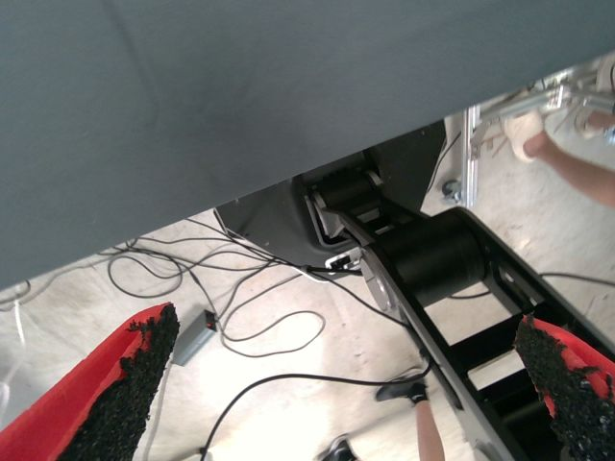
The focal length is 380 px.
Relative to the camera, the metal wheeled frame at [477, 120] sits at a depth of 1.10 m.
